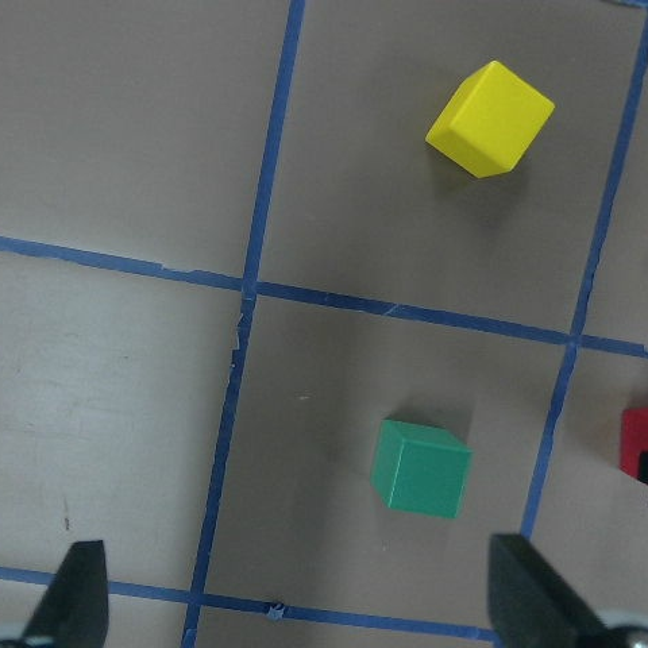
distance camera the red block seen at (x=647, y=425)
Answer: About 17.6 inches from the camera.
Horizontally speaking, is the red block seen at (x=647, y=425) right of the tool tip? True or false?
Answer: true
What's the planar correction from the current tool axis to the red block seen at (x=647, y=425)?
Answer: The gripper should go 10.8 inches to the right and 1.8 inches down.
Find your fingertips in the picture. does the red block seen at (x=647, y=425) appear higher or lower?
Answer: In the picture, the red block seen at (x=647, y=425) appears higher than the fingertips.
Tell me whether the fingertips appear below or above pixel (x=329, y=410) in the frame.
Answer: In the frame, the fingertips are below pixel (x=329, y=410).
